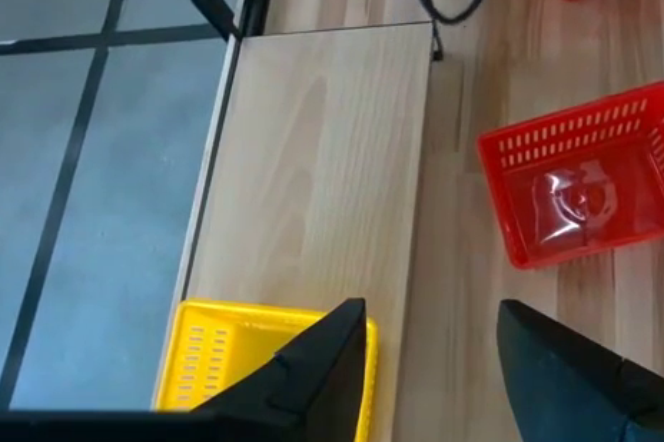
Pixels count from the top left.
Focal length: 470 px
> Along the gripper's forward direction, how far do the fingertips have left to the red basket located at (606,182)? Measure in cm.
roughly 28.7 cm
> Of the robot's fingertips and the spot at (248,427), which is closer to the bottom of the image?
the spot at (248,427)
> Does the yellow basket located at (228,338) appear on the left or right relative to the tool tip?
left
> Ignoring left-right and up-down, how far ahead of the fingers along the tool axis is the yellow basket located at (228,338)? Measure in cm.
roughly 22.9 cm
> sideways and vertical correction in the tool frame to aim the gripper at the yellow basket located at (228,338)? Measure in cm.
left 14.9 cm, then down 14.6 cm
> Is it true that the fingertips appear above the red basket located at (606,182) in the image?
no
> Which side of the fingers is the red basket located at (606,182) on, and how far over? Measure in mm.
right 164 mm
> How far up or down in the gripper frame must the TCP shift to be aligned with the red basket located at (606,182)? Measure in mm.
down 30 mm
